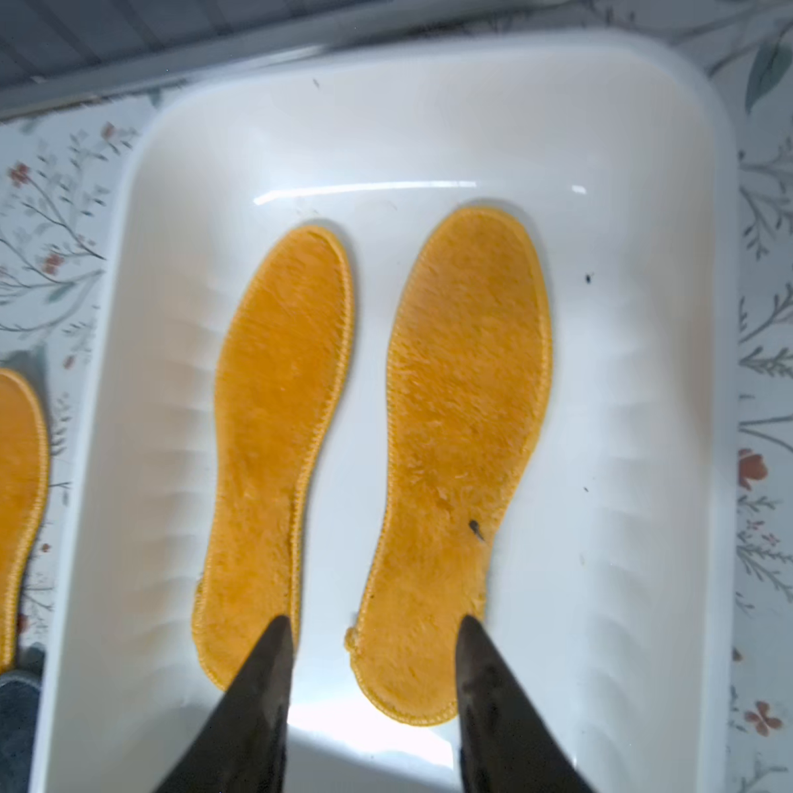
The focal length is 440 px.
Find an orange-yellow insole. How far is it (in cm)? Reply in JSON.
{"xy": [470, 345], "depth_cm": 21.4}
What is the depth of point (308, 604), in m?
0.23
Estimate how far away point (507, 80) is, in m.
0.17
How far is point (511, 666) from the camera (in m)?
0.21
